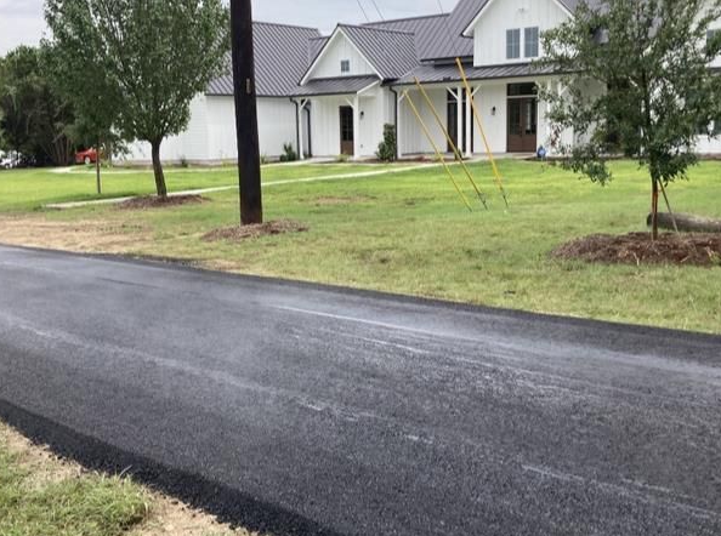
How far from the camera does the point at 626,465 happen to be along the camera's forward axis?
14.2 ft

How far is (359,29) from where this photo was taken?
37730mm

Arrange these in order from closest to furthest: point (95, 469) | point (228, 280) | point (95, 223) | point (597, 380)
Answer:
point (95, 469) < point (597, 380) < point (228, 280) < point (95, 223)

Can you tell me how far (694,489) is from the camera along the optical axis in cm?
402

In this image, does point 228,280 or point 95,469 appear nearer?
point 95,469

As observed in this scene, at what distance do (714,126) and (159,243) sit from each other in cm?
914

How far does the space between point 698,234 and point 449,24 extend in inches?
1127

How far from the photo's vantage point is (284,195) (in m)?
22.3

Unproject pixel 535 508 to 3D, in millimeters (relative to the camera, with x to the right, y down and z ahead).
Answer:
(814, 1120, 3830)

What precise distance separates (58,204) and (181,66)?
19.0ft

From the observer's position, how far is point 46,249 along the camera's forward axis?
1403 cm

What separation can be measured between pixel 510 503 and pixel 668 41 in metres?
8.39

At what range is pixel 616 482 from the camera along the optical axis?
4.11 metres

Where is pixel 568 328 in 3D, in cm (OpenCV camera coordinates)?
(186, 54, 734)

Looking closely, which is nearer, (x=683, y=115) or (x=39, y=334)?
(x=39, y=334)

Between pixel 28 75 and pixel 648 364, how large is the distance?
2190 inches

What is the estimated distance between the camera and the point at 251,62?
50.1 feet

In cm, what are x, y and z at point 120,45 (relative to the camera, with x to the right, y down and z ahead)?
(-623, -579, 2089)

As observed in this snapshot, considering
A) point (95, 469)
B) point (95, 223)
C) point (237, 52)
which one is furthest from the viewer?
point (95, 223)

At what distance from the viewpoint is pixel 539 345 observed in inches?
266

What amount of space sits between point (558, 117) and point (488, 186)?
1155cm

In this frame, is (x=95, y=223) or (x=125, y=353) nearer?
(x=125, y=353)

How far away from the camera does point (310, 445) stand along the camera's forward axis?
463 cm
